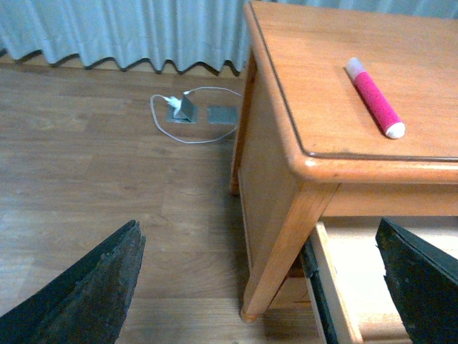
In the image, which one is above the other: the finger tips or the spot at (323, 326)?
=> the finger tips
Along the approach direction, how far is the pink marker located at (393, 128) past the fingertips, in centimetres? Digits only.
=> 16.2
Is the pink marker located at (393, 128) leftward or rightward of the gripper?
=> right
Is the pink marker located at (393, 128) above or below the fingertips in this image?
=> above
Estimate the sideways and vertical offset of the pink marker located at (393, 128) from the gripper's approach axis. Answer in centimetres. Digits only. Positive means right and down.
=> 13.8, 2.3
